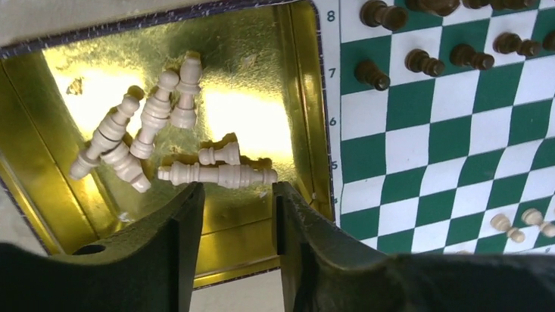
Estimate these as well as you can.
- Along the gripper's forward direction, how far do the fingertips have left to the board seen at (453, 147), in inches? A rough figure will do. Number only.
= 4
- After a 1.1 in push forward along its pointing axis, is the end effector still shy of the pale pawn seen at (157, 107)?
= yes
- Report fingertip-to-gold tin seen at (32, 92) range. Use inches. A rough figure will do. Number only.
= 6
- Is the target, the board seen at (453, 147), left or right of where the fingers are?
= right
- Is the pale pawn seen at (157, 107) positioned to the left or right of the gripper in this frame?
= left
